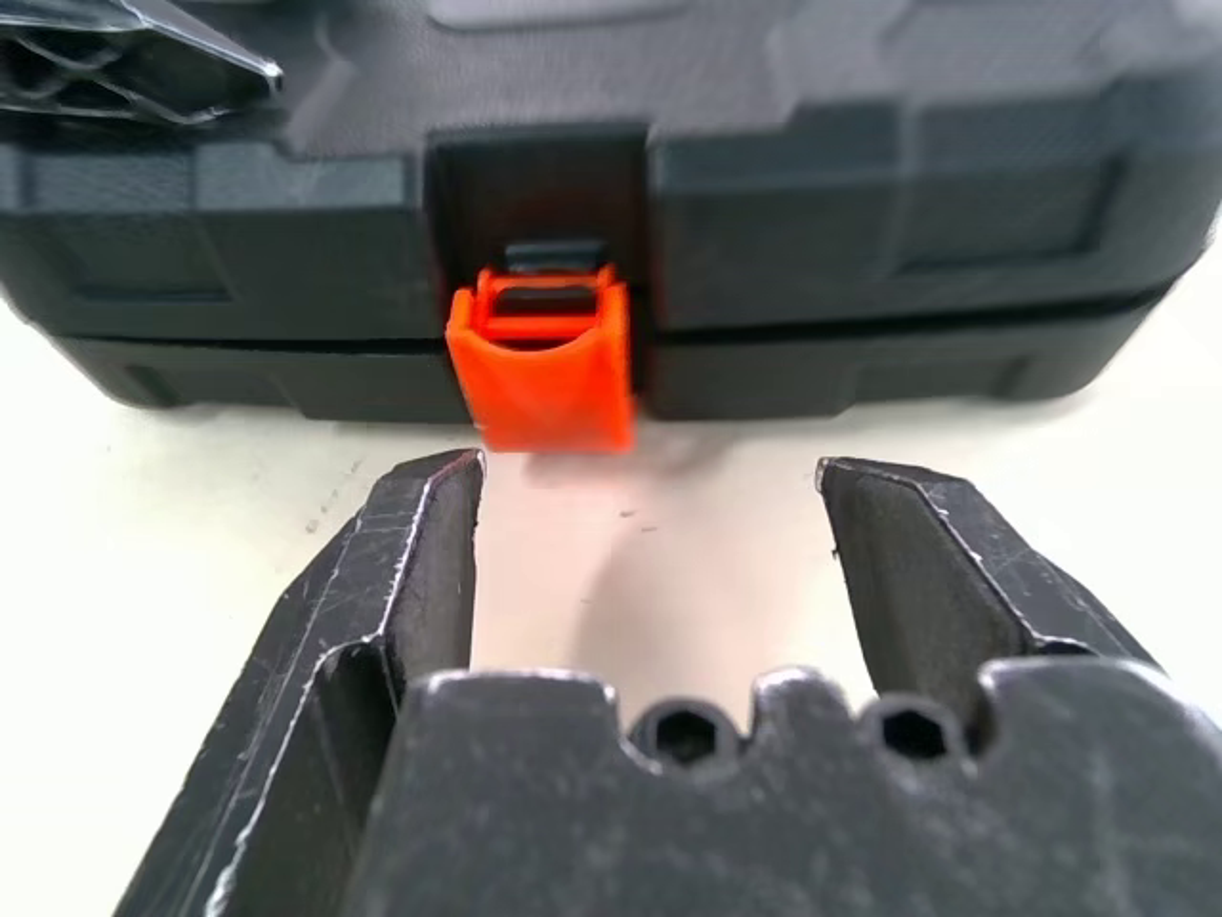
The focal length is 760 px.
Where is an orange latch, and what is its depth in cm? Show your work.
Position in the image: (537, 342)
Edges: (537, 275), (540, 449)
Size in the image = sqrt((540 - 537)^2 + (449 - 275)^2) = 174 px
Real size: about 2.9 cm
Depth = focal length * real size / size in the image = 760 * 2.9 / 174 = 12.7 cm
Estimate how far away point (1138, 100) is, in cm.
11.1
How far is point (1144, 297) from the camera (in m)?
0.129
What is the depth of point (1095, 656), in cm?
6.2
